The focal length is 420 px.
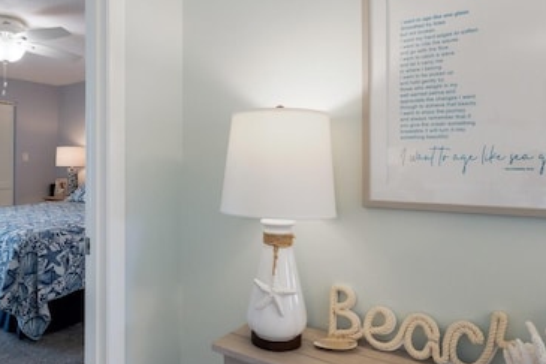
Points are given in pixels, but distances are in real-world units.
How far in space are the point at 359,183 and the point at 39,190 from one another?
5.93 meters

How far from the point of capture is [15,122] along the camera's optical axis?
216 inches

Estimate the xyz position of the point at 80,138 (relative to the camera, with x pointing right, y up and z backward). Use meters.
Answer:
(-2.90, 0.65, -5.95)

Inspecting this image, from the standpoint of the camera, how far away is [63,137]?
611 centimetres

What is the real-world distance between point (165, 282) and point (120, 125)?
2.11 ft

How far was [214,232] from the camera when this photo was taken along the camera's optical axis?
63.2 inches

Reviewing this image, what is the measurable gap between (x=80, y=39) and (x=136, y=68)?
9.42 feet

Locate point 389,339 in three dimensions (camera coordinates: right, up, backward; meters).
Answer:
(0.33, -0.45, -1.31)

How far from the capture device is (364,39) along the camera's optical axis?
4.16 ft

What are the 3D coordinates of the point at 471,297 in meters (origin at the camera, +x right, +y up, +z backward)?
(0.51, -0.30, -1.20)

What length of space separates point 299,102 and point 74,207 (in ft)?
12.3

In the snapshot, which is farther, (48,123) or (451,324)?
(48,123)

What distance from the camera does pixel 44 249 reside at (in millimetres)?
2949

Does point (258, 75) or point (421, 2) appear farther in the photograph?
point (258, 75)

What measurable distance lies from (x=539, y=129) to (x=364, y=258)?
22.4 inches

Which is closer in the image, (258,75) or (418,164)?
(418,164)

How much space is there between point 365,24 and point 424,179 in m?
0.48

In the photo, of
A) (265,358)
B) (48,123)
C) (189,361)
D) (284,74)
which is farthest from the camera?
(48,123)

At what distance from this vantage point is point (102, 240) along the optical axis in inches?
53.2

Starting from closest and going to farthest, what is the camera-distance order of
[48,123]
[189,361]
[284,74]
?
[284,74] < [189,361] < [48,123]

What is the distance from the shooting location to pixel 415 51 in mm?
1200

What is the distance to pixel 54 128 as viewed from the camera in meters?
6.05

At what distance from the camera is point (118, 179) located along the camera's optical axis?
1371 millimetres
